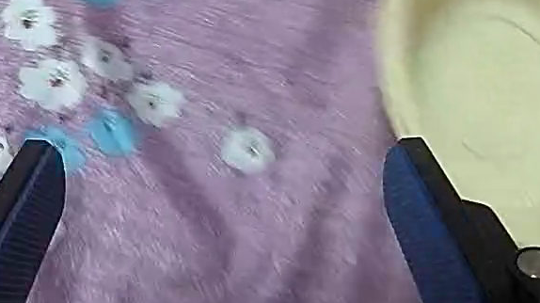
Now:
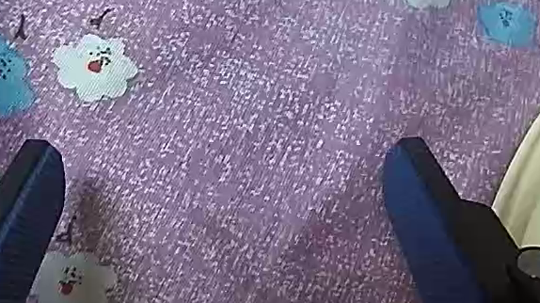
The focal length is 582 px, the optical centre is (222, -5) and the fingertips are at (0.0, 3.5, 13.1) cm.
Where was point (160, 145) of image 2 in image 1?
[198, 16]
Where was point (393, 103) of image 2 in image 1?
out of view
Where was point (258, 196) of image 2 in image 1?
[260, 38]
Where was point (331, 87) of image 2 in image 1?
out of view
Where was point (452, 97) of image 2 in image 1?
out of view
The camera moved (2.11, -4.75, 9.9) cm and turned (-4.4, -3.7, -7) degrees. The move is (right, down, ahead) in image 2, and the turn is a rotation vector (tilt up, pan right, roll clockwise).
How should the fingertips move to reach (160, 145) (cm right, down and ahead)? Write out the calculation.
Match in image 1: (198, 16)
Lens distortion: small
With the camera's turn undone = (198, 16) rotated by (4.4, 3.7, 7) degrees = (236, -29)
Shift in y = -29 − 145 = -174 px
Pixels from centre = -29 − (-5) = -24 px
Depth = (focal length × move down − pixels from centre × move ahead) / shift = (582 × (-4.75) − (-24) × 9.9) / (-174) = (-2764.5 − (-237.6)) / (-174) = -2526.9 / (-174) = 14.5 cm
Right of the camera = (x − centre x) × depth / focal length = (160 − 222) × 14.5 / 582 = -1.5 cm
Down from the camera = (y − centre y) × depth / focal length = (145 − (-5)) × 14.5 / 582 = 3.7 cm
Offset = (right, down, depth) − fingertips = (-1.5, 3.7, 14.5) − (0.0, 3.5, 13.1) = (-1.5, 0.2, 1.4) cm
Between the fingers? maybe
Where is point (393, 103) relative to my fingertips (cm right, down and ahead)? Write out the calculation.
Match in image 1: out of view, so can't triangulate
Depth ≈ 14.9 cm
Right of the camera ≈ 4.6 cm
Down from the camera ≈ 2.9 cm
Offset = (right, down, depth) − fingertips = (4.6, 2.9, 14.9) − (0.0, 3.5, 13.1) = (4.6, -0.6, 1.8) cm
Between the fingers? no
